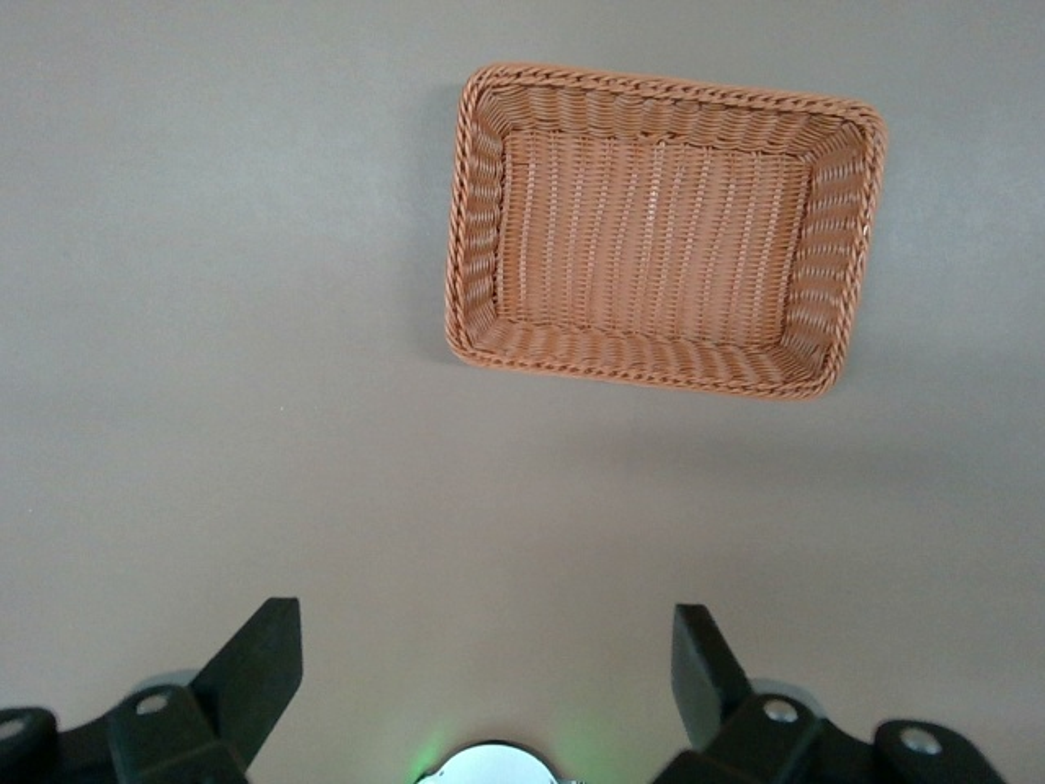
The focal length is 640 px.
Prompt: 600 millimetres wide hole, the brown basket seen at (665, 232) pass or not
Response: Yes.

